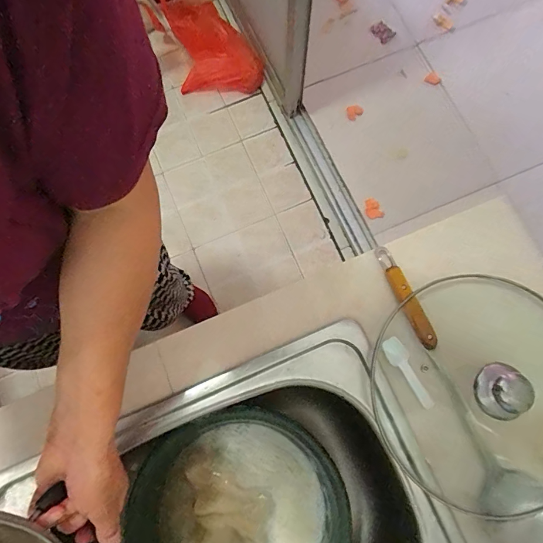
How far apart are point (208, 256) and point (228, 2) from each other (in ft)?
3.19

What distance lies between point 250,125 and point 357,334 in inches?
42.65

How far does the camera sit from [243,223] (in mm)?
1342

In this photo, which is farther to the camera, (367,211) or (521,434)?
(367,211)

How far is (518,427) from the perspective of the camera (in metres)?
0.46

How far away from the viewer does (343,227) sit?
126.1 centimetres

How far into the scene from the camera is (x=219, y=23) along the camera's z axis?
147.2cm

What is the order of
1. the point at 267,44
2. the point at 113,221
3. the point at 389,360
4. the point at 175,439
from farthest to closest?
the point at 267,44 → the point at 175,439 → the point at 389,360 → the point at 113,221

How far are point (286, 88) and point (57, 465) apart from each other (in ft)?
4.09

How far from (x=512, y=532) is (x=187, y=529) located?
399 mm

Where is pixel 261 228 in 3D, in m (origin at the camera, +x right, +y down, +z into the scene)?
(-0.036, -0.153, 1.319)

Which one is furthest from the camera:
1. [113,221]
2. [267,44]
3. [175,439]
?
[267,44]

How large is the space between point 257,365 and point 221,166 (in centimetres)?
104.0

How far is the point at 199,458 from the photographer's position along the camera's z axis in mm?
524

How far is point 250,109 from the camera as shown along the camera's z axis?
4.425 feet

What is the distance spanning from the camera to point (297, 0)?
0.89m

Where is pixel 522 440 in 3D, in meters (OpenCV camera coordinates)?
(0.305, 0.205, 0.452)

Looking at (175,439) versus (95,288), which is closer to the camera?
(95,288)

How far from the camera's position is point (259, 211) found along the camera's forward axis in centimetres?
132.2

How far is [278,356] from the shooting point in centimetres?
45.7

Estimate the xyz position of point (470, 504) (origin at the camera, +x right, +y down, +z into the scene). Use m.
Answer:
(0.225, 0.263, 0.421)

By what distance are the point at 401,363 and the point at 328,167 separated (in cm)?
96.5
